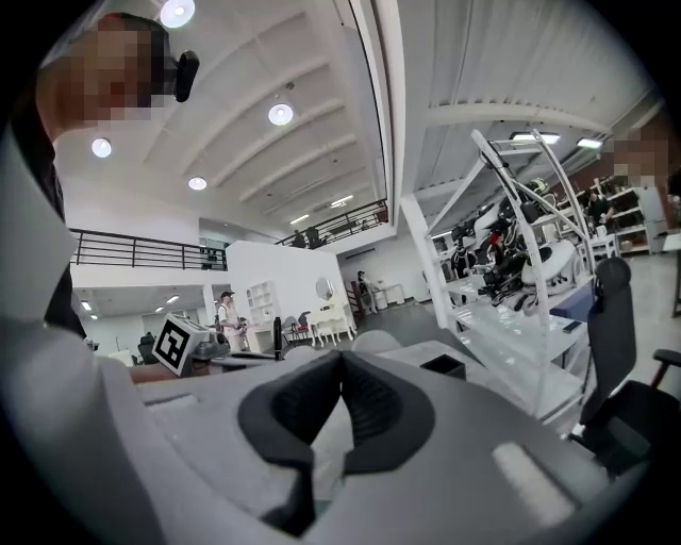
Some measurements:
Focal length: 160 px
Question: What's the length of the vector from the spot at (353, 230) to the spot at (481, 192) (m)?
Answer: 4.66 meters.

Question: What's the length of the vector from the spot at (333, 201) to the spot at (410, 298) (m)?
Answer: 5.55 meters.

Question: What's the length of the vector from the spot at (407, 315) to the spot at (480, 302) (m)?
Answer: 2.18 meters.

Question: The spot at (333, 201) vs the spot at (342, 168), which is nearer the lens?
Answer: The spot at (342, 168).

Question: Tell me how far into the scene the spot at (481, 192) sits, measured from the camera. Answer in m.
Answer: 1.12 meters.

